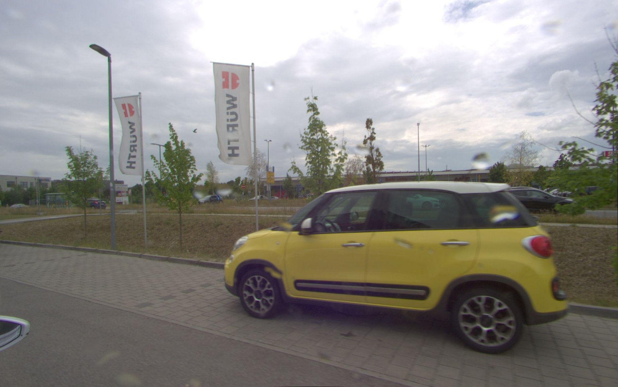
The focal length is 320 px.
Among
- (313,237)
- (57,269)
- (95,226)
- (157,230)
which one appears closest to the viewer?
(313,237)

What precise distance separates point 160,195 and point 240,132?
4.43 m

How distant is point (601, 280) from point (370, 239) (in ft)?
30.2

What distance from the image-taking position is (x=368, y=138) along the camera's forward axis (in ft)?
63.8

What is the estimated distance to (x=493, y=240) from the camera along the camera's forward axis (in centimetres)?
308

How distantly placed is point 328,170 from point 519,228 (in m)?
7.76

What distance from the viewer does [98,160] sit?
1706 centimetres

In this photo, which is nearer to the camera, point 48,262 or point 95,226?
point 48,262

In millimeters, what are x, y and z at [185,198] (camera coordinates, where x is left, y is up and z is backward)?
(5115, 36, -13097)

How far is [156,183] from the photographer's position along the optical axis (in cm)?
1370

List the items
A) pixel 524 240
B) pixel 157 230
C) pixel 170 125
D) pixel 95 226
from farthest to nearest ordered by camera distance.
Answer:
pixel 95 226 → pixel 157 230 → pixel 170 125 → pixel 524 240

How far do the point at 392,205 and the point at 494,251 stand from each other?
1.09 metres

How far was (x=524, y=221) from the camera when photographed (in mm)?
2978

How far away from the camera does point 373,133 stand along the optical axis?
1913 centimetres

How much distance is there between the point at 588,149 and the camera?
6.58m

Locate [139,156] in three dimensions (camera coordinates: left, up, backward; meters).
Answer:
(8.78, 2.14, -16.37)

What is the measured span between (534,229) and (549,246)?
0.20 m

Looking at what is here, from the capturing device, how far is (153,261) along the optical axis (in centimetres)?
803

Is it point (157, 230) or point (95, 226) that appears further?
point (95, 226)

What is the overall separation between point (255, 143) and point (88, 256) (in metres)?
6.78

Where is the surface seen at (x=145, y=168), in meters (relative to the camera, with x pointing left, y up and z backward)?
(8.36, 1.53, -16.07)

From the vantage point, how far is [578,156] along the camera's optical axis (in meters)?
6.71

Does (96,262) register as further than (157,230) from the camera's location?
No
